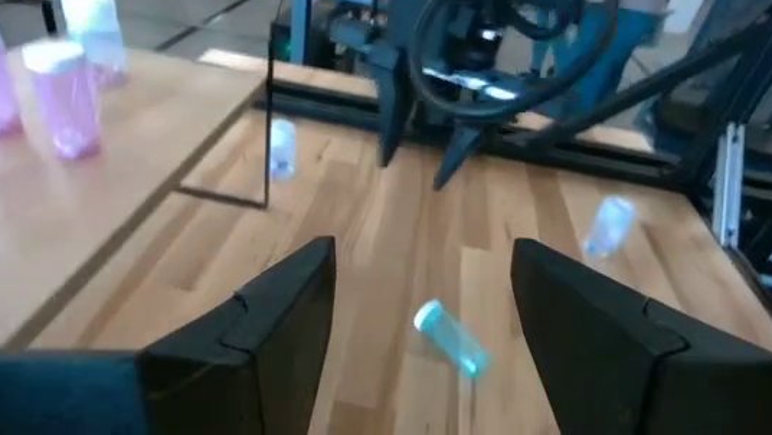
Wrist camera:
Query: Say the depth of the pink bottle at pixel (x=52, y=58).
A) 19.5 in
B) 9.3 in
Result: B)
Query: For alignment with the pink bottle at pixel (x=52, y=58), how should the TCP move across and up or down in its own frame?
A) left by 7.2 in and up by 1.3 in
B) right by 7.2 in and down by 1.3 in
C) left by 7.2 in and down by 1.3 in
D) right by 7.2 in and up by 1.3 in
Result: A)
